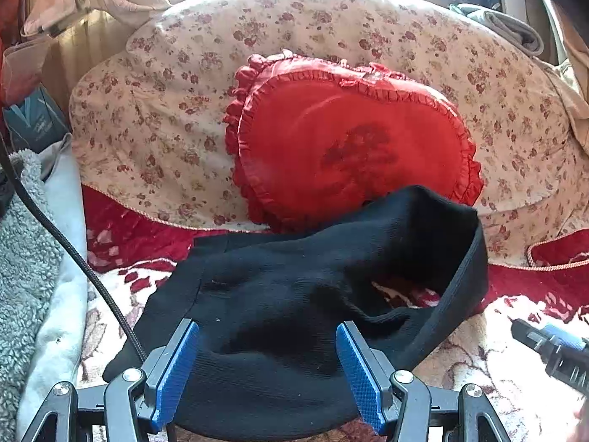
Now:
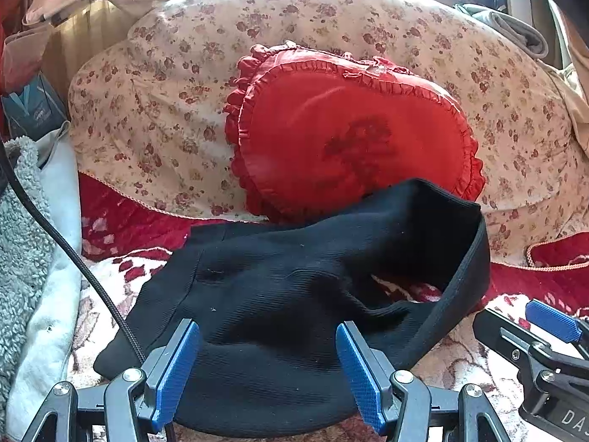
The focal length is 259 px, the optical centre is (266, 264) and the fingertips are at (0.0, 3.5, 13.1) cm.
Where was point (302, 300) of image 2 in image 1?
[304, 309]
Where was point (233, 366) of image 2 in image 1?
[238, 373]
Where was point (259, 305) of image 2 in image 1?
[263, 315]
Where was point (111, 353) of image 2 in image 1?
[119, 362]
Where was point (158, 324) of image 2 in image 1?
[164, 334]
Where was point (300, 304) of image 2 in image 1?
[302, 312]
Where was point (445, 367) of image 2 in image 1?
[444, 370]
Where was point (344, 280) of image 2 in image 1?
[345, 288]
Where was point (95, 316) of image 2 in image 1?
[102, 327]
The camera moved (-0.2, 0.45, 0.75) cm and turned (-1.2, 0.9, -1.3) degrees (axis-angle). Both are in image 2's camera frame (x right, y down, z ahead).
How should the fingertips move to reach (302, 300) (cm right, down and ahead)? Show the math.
Match in image 1: (304, 309)
Lens distortion: small
Corrected for the turn = (304, 309) rotated by (1.2, -0.9, 1.3) degrees = (299, 304)
Parallax in y = 304 - 300 = 4 px, too small to triangulate
Depth ≈ 19.8 cm
Right of the camera = (x - centre x) * depth / focal length = (302 - 266) * 19.8 / 259 = 2.8 cm
Down from the camera = (y - centre y) * depth / focal length = (300 - 264) * 19.8 / 259 = 2.8 cm
Offset = (right, down, depth) - fingertips = (2.8, 2.8, 19.8) - (0.0, 3.5, 13.1) = (2.8, -0.7, 6.7) cm
Between the fingers? no
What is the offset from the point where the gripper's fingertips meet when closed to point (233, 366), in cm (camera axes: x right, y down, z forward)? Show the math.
Match in image 1: (238, 373)
Lens distortion: small
Corrected for the turn = (238, 373) rotated by (1.2, -0.9, 1.3) degrees = (232, 366)
Parallax in x = 232 - 233 = -1 px, too small to triangulate
Depth ≈ 17.8 cm
Right of the camera ≈ -2.4 cm
Down from the camera ≈ 7.5 cm
Offset = (right, down, depth) - fingertips = (-2.4, 7.5, 17.8) - (0.0, 3.5, 13.1) = (-2.4, 4.0, 4.7) cm
Between the fingers? no
